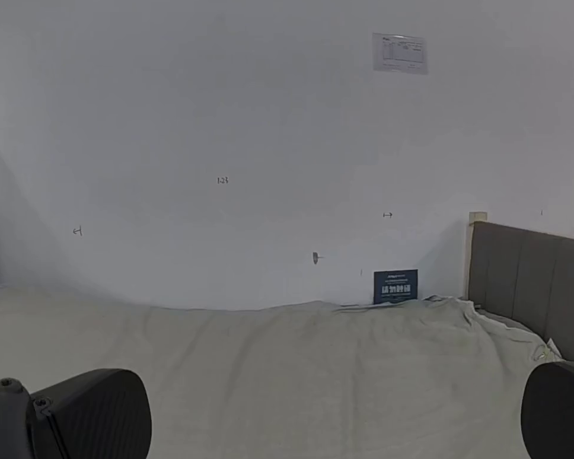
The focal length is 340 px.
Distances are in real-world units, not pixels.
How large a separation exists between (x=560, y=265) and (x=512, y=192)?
681 mm

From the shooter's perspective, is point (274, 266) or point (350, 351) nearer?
point (350, 351)

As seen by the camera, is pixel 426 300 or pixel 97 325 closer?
pixel 97 325

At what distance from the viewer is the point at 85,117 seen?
1.21 m

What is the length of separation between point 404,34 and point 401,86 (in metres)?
0.23

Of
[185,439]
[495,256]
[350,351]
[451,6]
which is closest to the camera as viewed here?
[185,439]

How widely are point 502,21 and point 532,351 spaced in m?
1.37

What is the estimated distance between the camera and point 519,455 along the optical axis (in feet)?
1.22

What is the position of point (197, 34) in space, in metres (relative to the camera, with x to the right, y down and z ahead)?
(-0.379, -0.752, 1.157)

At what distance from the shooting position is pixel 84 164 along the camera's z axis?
1.23 m

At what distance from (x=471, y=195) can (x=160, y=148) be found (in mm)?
1231

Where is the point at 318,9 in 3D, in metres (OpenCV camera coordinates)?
(0.096, -0.855, 1.128)

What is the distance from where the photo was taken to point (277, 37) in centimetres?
115.0

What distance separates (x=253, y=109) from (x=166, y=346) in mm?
847

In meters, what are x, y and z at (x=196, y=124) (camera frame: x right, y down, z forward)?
(-0.347, -0.382, 1.200)

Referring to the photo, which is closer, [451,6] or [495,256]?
[495,256]

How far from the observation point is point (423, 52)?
1135mm

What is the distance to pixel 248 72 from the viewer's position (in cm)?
117.0

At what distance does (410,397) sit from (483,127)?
3.593 feet

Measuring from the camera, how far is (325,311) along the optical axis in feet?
3.78

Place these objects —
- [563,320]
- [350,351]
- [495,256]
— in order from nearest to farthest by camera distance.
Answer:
1. [563,320]
2. [350,351]
3. [495,256]

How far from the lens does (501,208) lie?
1200 millimetres

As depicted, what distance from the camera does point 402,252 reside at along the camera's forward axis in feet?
4.04
